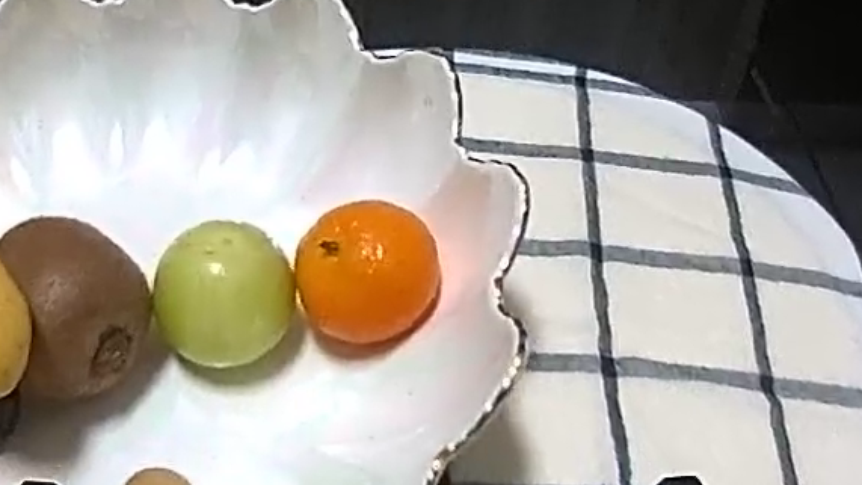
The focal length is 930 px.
1. With an aperture of 0.02 m, is the gripper wide enough for the green fruit at 221,298?
No
2. With the green fruit at 221,298 as reference, answer right or left: where is the kiwi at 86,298 in the image?
Left
